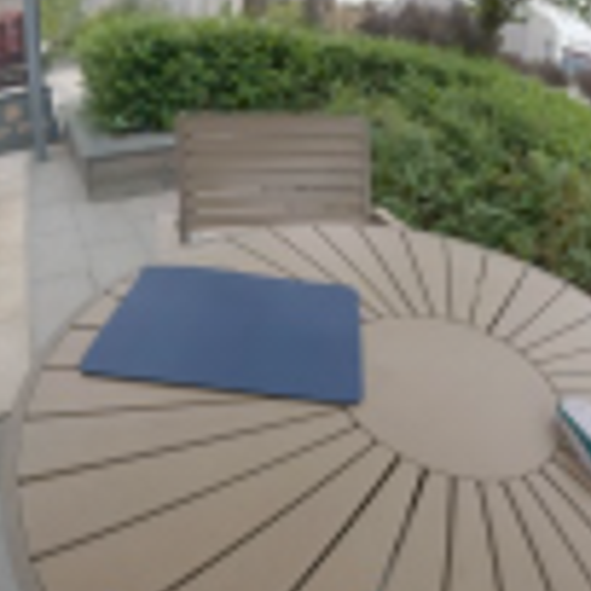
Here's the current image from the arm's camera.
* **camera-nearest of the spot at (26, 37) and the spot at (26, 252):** spot at (26, 252)
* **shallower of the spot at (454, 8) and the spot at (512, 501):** spot at (512, 501)
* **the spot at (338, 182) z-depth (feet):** 4
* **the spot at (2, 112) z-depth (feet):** 13
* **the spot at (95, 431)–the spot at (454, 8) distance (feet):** 20
